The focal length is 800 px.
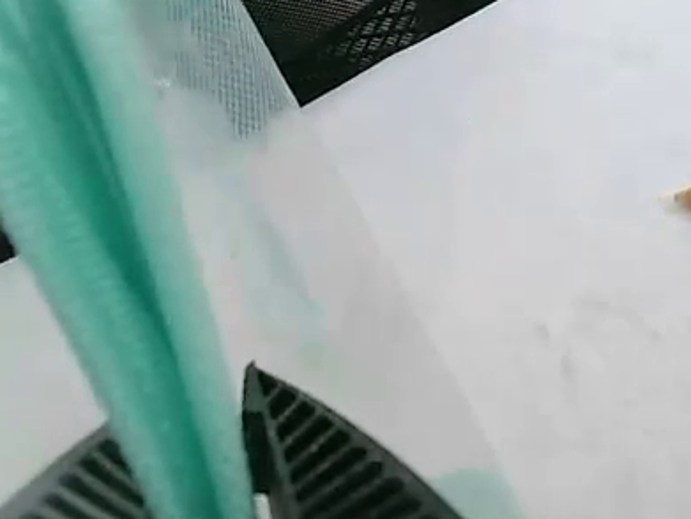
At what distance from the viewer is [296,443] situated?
13.9cm

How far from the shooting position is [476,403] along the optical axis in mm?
268

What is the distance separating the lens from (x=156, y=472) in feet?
0.399

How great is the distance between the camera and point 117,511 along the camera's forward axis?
0.120 metres

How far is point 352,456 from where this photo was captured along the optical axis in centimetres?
13.7

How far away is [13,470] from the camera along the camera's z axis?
331 mm
